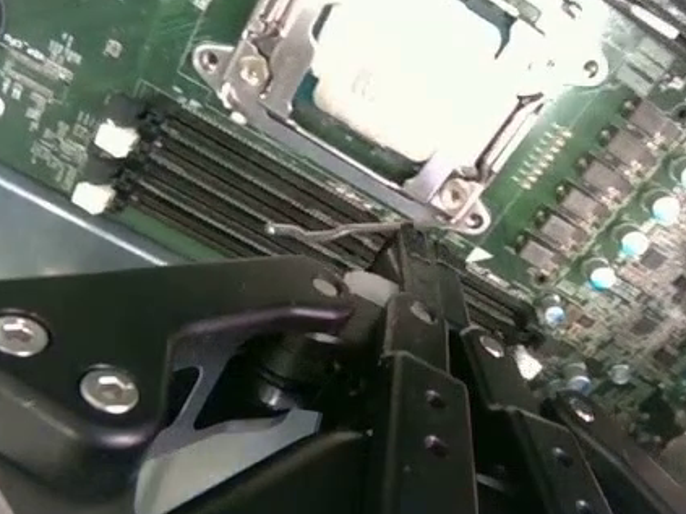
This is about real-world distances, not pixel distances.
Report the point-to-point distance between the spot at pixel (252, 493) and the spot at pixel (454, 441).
Approx. 1.1in

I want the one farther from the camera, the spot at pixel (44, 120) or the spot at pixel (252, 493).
The spot at pixel (44, 120)

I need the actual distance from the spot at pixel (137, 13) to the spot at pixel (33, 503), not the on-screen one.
Approx. 6.1in

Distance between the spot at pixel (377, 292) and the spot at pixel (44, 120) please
Approx. 5.2in

